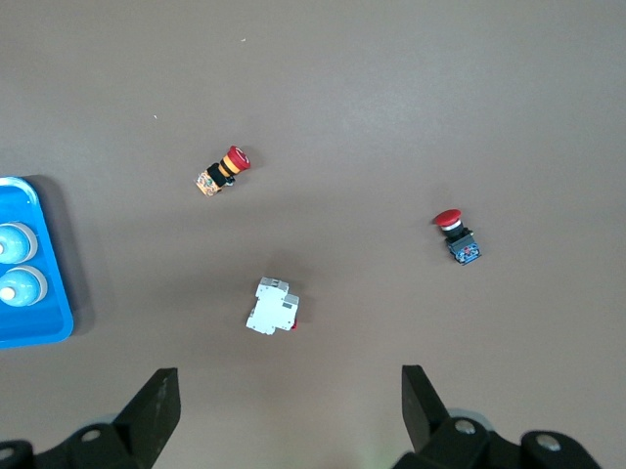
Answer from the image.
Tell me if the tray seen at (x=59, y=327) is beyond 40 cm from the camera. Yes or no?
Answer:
Yes
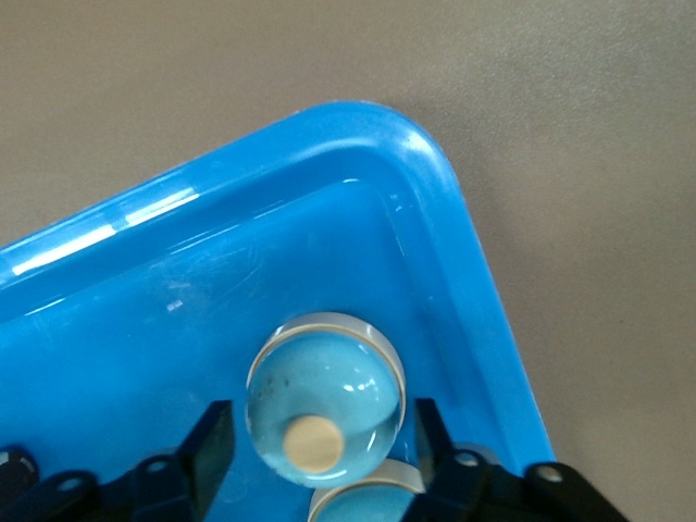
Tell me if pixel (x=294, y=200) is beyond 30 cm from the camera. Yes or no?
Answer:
No
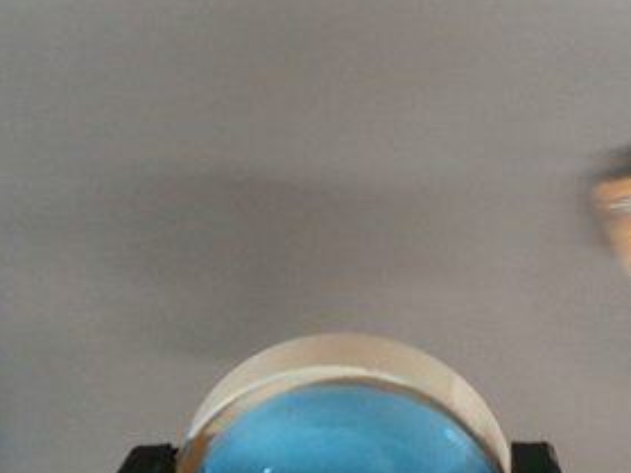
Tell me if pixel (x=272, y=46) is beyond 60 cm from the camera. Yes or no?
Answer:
No
